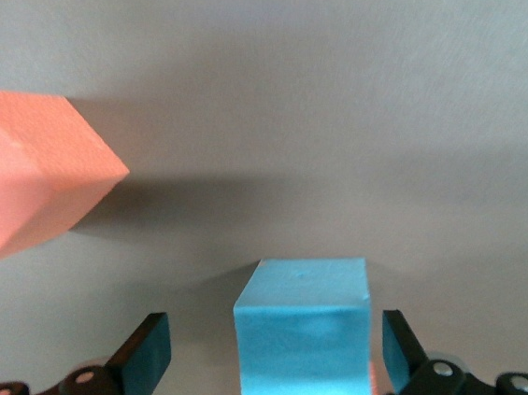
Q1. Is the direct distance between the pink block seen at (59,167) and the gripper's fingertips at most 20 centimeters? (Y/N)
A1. Y

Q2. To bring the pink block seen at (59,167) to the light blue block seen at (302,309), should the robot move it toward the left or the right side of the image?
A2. right

